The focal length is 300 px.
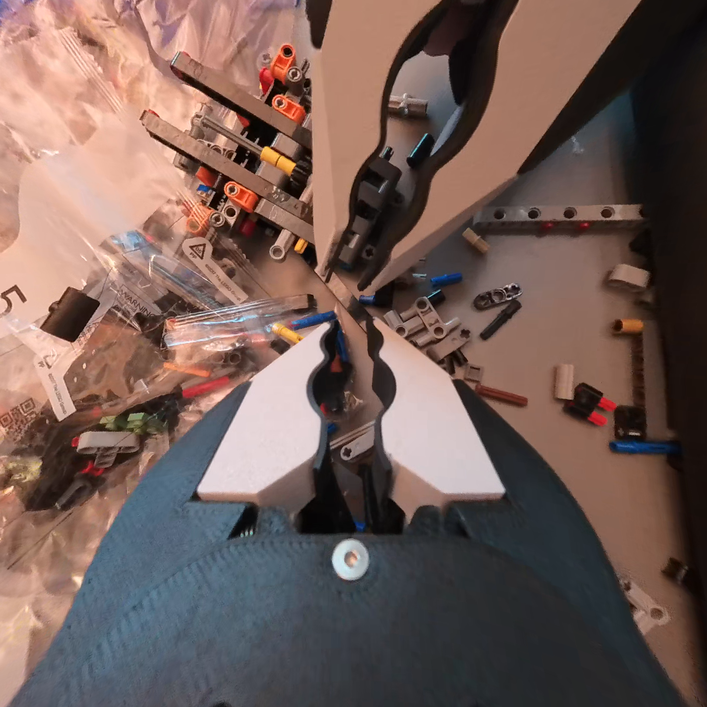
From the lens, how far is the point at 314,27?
2.84 inches

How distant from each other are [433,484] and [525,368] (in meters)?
0.109

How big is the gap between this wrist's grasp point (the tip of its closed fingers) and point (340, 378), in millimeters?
29

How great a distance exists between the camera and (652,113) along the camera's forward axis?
0.453 feet

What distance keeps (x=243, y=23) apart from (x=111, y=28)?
0.277 ft

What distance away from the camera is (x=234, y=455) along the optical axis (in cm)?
7.1

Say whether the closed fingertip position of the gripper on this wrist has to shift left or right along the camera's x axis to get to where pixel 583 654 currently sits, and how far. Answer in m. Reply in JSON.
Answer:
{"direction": "right", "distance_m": 0.031}

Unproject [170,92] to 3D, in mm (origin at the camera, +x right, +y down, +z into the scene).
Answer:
(-114, -162, 184)

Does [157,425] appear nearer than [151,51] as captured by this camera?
Yes

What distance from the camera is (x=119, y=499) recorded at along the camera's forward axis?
0.488 ft

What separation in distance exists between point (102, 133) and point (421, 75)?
0.555ft

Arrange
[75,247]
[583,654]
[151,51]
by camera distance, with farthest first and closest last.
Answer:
[151,51], [75,247], [583,654]

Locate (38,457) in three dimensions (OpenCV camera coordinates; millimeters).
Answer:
(-148, 49, 140)

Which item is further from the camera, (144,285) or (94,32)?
(94,32)

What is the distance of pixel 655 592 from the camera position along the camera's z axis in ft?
0.421

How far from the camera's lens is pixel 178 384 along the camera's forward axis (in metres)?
0.150

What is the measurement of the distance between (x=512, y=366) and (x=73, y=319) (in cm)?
21.7

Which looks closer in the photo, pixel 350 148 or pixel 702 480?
pixel 350 148

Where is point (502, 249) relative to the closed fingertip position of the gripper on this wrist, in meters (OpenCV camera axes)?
(0.078, -0.039, 0.003)

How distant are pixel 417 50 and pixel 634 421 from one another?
0.546ft

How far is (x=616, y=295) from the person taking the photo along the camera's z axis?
14.4 centimetres

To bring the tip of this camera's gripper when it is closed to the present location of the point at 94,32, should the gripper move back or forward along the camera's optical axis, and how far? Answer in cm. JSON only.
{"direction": "forward", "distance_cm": 2.9}

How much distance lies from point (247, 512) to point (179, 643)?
0.84 inches

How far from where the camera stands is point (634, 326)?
0.135m

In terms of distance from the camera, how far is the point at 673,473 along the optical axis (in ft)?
0.435

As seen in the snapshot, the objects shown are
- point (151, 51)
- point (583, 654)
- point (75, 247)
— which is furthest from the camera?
point (151, 51)

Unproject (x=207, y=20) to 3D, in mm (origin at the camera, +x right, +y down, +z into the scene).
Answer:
(-83, -190, 169)
